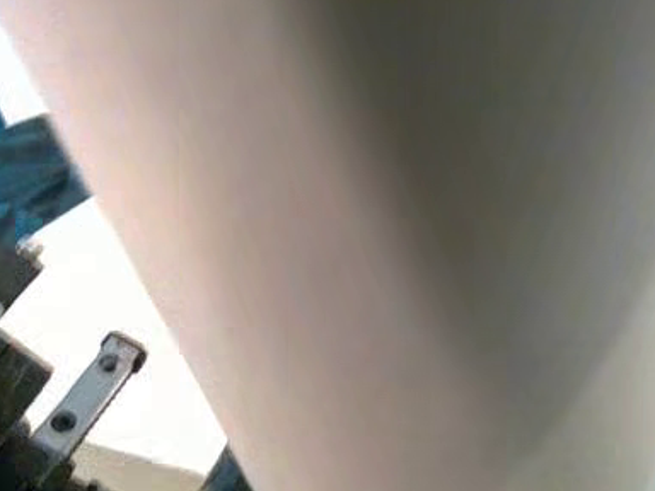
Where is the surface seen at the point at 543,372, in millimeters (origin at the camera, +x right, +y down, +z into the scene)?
(16, 10, 51)

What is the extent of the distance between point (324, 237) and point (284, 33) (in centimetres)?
1.3

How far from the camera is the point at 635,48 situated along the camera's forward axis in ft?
0.132

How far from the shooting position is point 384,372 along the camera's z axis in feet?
0.168

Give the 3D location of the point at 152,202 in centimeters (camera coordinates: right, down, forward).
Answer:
(-1.2, -0.3, 5.0)

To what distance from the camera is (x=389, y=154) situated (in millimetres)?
42

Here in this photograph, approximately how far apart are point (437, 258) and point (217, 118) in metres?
0.016

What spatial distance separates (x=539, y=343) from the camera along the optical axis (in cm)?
4.9

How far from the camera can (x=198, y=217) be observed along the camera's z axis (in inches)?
1.90

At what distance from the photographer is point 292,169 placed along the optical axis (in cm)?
4.4

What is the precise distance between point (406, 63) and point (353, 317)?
1.8 centimetres

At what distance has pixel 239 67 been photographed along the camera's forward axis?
0.040 meters

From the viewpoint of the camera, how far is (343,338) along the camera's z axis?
0.050 metres

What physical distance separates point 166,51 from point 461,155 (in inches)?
0.72

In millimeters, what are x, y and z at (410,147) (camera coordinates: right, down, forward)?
(5, -6, 42)

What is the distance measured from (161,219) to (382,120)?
18mm

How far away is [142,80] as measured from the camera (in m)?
0.043

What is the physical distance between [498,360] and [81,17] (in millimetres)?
35
